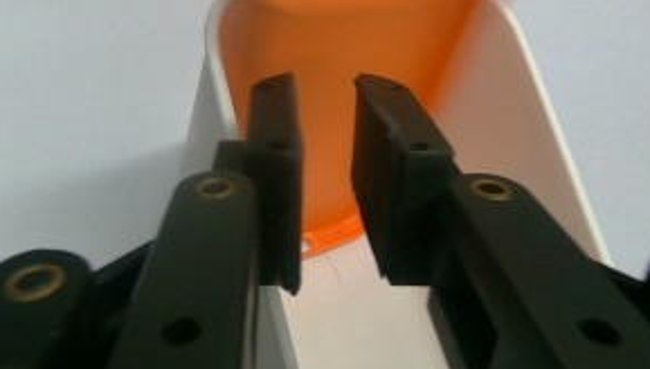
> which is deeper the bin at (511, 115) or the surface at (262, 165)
The bin at (511, 115).
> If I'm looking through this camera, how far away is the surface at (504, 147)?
About 15.9 cm.
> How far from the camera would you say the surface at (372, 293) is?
About 20.7 cm.
